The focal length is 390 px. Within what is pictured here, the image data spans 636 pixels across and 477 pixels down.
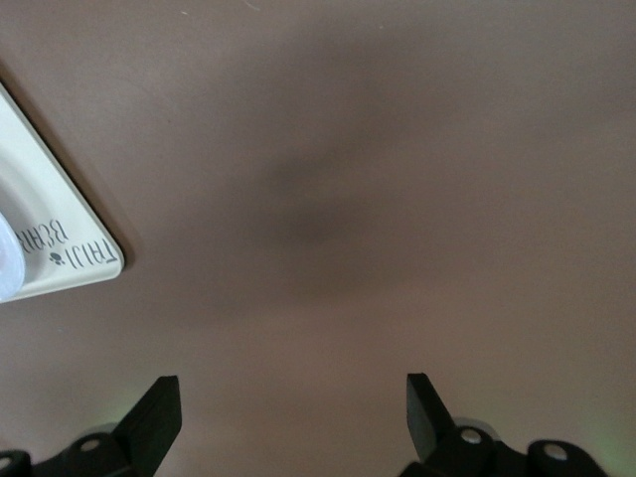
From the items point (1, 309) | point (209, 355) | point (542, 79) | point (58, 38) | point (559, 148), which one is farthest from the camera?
point (1, 309)

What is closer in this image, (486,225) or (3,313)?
(486,225)

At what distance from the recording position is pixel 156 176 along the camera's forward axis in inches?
15.00

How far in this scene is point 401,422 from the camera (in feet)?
1.706

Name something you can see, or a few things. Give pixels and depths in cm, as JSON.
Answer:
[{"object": "tray", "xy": [60, 239], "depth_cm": 45.5}]

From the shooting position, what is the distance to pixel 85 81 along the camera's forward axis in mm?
341

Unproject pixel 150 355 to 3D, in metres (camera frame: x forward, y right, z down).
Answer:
(0.553, -0.245, 0.167)

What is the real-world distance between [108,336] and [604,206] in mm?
609

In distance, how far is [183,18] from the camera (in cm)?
29.5

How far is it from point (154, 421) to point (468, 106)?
28.2 cm

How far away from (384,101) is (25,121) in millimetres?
342

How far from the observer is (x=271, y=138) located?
13.19 inches

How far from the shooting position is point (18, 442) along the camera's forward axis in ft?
2.762

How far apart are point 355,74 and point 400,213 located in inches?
4.95

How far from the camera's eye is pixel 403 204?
343mm

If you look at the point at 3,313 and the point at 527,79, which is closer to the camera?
the point at 527,79

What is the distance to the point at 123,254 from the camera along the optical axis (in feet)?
1.481

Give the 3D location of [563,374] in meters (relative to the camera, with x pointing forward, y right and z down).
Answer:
(0.415, 0.265, 0.146)
